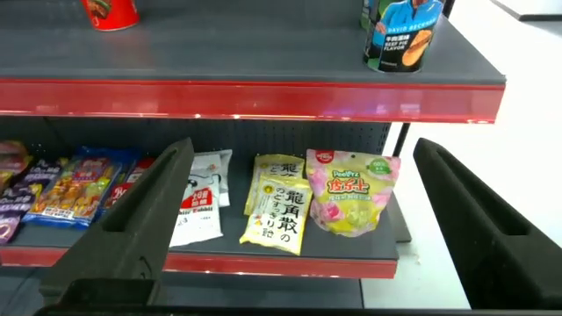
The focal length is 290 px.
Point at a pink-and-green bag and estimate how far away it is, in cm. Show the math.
Pixel: (351, 194)
Endpoints: (313, 190), (390, 198)
Span in the image = √((390 − 313)² + (198 − 190)²) = 77 px
Physical span ≈ 15.2 cm
Depth = focal length × physical span / span in the image = 290 × 15.2 / 77 = 57.2 cm
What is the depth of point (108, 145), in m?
0.813
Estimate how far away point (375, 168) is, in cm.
53.5
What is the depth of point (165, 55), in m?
0.348
